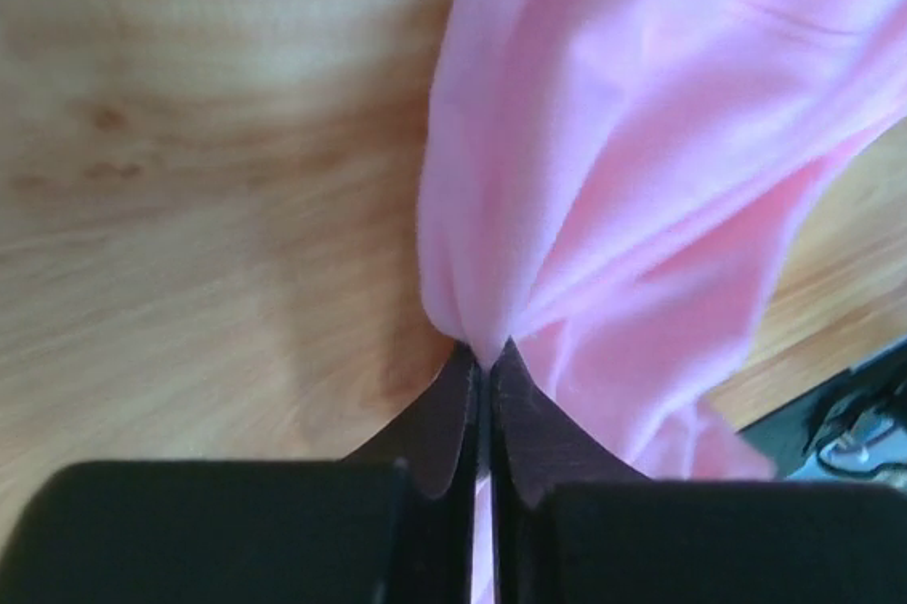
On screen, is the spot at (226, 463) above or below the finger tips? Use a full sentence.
In the camera image, the spot at (226, 463) is below the finger tips.
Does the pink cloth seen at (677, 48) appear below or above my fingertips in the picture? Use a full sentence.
In the picture, the pink cloth seen at (677, 48) is above the fingertips.
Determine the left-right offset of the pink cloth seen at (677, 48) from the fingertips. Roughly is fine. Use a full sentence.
With respect to the gripper tips, the lateral displacement of the pink cloth seen at (677, 48) is 2 in right.
